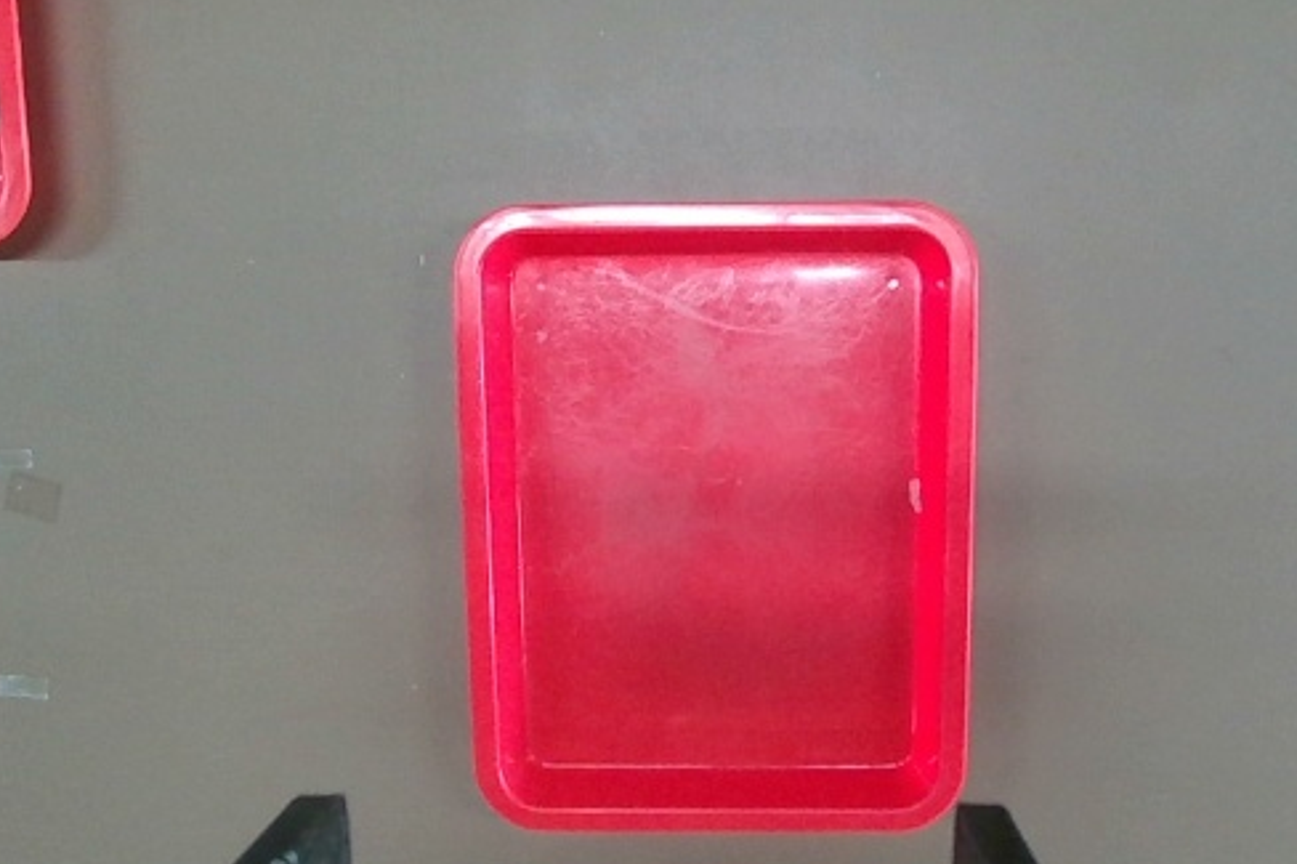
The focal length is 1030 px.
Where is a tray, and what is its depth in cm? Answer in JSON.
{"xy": [718, 400], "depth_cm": 55.4}
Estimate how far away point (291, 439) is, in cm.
56.4
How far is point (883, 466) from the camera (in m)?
0.557
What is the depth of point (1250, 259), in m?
0.539
